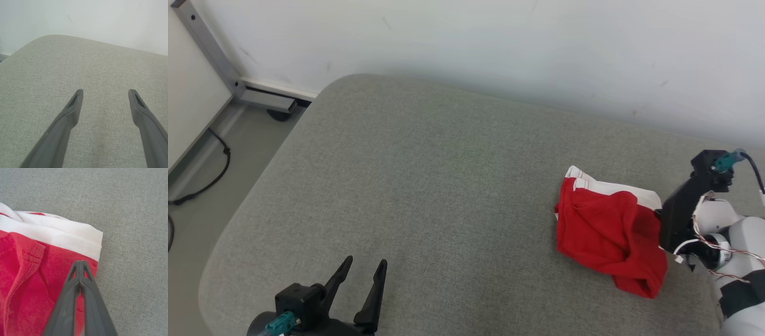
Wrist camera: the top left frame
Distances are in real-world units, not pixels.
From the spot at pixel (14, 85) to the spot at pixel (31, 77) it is 3.5 centimeters.
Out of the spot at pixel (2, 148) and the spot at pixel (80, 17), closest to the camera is the spot at pixel (2, 148).
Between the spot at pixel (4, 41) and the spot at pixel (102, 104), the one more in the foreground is the spot at pixel (102, 104).
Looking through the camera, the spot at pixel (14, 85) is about 25.5 centimeters away.
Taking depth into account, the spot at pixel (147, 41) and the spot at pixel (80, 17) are 34.7 centimeters apart.
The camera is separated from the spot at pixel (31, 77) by 27.0 centimeters.
